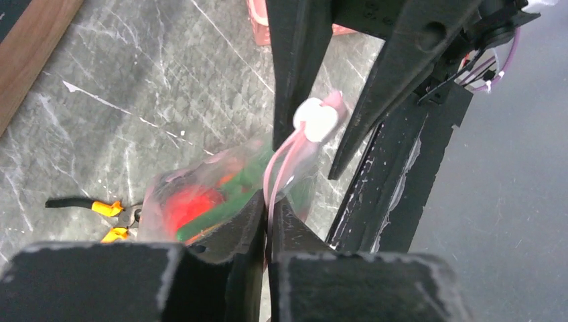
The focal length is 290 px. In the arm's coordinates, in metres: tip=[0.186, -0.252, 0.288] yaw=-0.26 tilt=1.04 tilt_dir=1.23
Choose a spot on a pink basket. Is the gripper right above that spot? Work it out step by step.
Pink basket: at (259, 28)
Spot straight below the gripper: (252, 203)
Error right in the picture ~ 0.000 m
Error up in the picture ~ 0.226 m
Picture right, in the arm's axes = (cos(yaw), sin(yaw)) = (cos(-0.26), sin(-0.26)) = (0.966, -0.257)
Picture up, in the arm's axes = (-sin(yaw), cos(yaw)) = (0.257, 0.966)
Move = error right * picture right + error up * picture up = 0.000 * (0.966, -0.257) + 0.226 * (0.257, 0.966) = (0.058, 0.218) m
Target = tip + move = (0.186, -0.252) + (0.058, 0.218) = (0.244, -0.034) m
Distance to move = sqrt(0.058**2 + 0.218**2) = 0.226 m
Lined up (within 0.02 m)? 0.226 >= 0.02, so no
